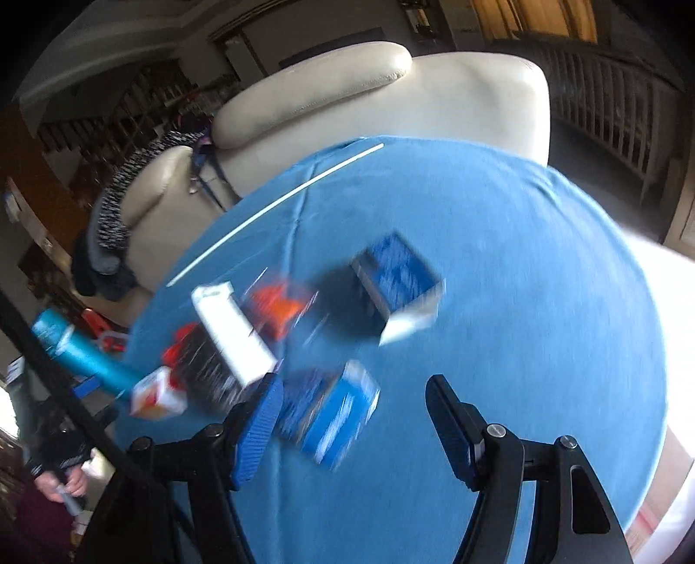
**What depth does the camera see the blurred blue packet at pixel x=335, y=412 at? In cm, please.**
Roughly 19.0 cm from the viewpoint.

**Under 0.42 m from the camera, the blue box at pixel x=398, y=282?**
Yep.

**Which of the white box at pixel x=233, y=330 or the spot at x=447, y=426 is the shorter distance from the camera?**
That would be the spot at x=447, y=426.

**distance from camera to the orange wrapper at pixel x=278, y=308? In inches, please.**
10.8 in.

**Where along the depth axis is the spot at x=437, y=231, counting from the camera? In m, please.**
Maybe 0.288 m.

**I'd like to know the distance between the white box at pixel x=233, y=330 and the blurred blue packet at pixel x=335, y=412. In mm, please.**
It comes to 131 mm.

